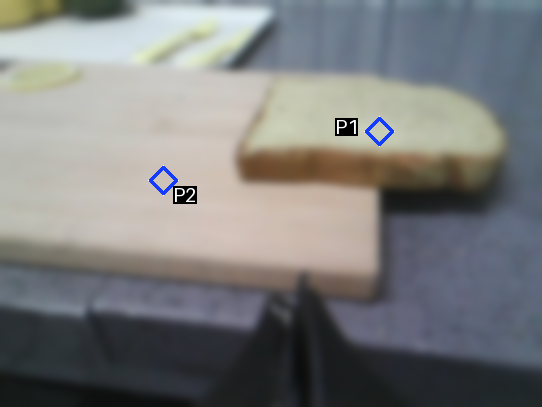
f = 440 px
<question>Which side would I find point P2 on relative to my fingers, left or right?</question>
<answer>left</answer>
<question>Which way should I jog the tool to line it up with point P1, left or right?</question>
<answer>right</answer>
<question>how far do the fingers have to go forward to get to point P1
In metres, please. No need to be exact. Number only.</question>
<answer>0.15</answer>
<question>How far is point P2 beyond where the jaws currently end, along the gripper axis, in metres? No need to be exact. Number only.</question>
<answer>0.13</answer>
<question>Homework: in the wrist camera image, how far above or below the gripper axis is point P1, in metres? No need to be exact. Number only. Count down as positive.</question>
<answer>-0.02</answer>
